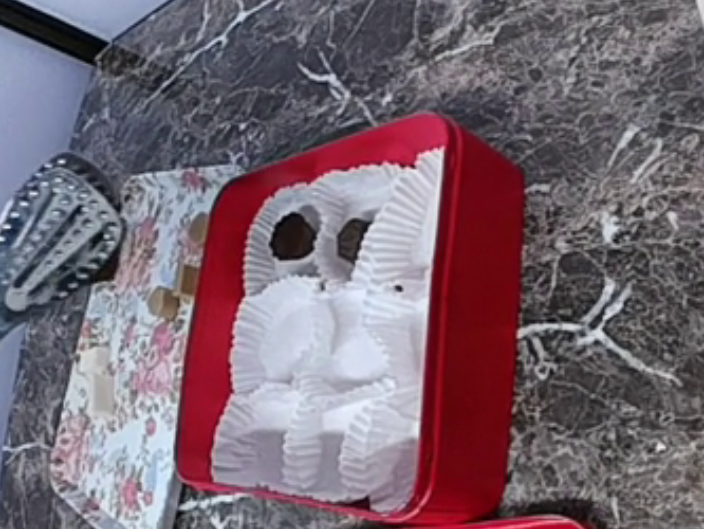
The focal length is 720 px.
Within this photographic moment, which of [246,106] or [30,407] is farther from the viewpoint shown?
[30,407]

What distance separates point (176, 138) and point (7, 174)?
0.344 metres

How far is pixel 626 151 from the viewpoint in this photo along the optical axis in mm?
314

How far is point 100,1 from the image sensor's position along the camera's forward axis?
83.0 cm

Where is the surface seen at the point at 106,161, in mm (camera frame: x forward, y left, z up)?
(748, 264, 113)

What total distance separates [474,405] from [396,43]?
256 mm

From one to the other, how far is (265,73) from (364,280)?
0.256m

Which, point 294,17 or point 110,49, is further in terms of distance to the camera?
point 110,49

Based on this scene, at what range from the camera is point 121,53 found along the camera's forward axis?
2.690 ft

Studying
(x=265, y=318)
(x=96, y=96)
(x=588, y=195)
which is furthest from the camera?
(x=96, y=96)

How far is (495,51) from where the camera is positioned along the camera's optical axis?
39.0 cm

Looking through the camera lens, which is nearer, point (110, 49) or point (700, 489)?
point (700, 489)

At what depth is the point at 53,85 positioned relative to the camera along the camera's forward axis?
2.944 feet

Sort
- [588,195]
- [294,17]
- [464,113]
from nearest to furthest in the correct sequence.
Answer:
1. [588,195]
2. [464,113]
3. [294,17]

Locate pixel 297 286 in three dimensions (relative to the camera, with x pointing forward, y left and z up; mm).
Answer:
(417, 32, -13)

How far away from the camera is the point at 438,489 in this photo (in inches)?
10.87

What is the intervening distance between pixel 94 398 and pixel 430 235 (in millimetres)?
384

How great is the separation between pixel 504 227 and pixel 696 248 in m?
0.090

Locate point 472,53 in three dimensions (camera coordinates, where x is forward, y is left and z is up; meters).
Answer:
(0.402, -0.068, 0.121)

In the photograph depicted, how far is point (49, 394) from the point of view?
0.699 metres

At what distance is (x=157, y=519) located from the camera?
490mm

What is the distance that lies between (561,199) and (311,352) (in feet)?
0.526

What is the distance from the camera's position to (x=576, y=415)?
0.966 feet
